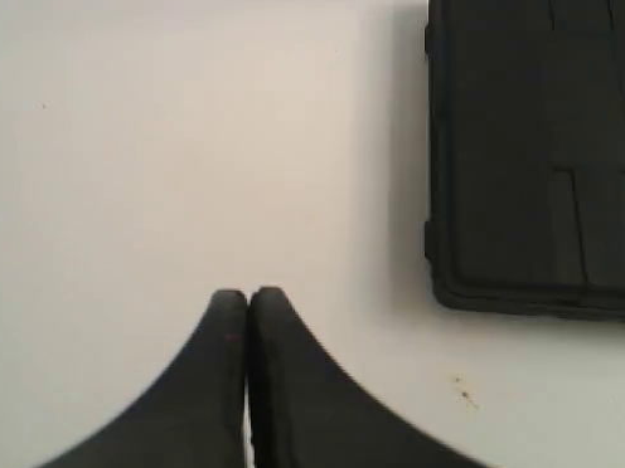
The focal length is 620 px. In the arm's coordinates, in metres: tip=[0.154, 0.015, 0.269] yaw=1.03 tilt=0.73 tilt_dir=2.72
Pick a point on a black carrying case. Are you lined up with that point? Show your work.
Black carrying case: at (537, 39)
Where the gripper would land if lowered vertically: (293, 411)
Offset right in the image ~ 0.170 m
Offset up in the image ~ 0.235 m
Image right, in the arm's axes = (cos(yaw), sin(yaw)) = (cos(1.03), sin(1.03)) = (0.515, 0.857)
Image up, in the arm's axes = (-sin(yaw), cos(yaw)) = (-0.857, 0.515)
Move = offset right * image right + offset up * image up = 0.170 * (0.515, 0.857) + 0.235 * (-0.857, 0.515) = (-0.114, 0.267) m
Goal = tip + move = (0.154, 0.015) + (-0.114, 0.267) = (0.040, 0.282) m
Length of the move = sqrt((-0.114)**2 + 0.267**2) = 0.290 m
Lined up (within 0.02 m)? 0.290 >= 0.02, so no
